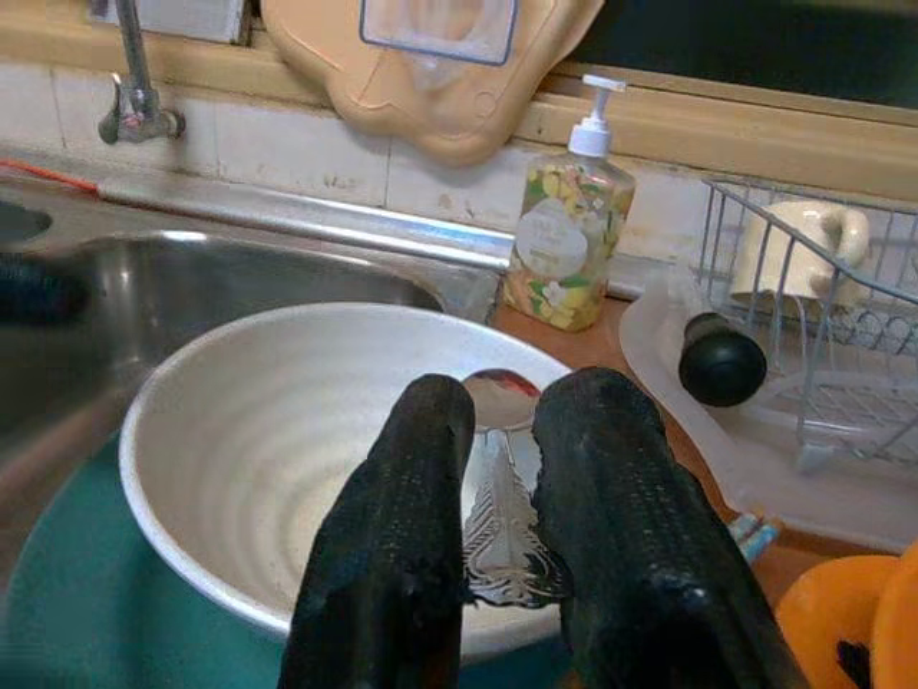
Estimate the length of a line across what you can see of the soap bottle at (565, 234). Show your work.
Actual size ≈ 17.8 cm
Edges: (542, 319), (609, 80)
Size in pixels = sqrt((609 - 542)^2 + (319 - 80)^2) = 248 px
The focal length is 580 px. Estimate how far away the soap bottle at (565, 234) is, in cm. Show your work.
Distance from the camera = focal length * actual size / size in pixels = 580 * 17.8 / 248 = 41.6 cm
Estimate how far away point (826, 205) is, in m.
0.419
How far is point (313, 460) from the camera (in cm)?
24.0
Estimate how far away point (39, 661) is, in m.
0.149
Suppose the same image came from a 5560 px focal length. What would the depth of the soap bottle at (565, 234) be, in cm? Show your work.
Distance from the camera = focal length * actual size / size in pixels = 5560 * 17.8 / 248 = 399.1 cm
